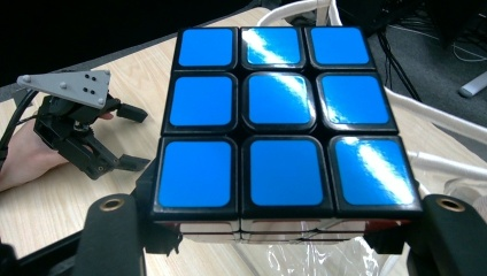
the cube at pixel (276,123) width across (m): 0.02
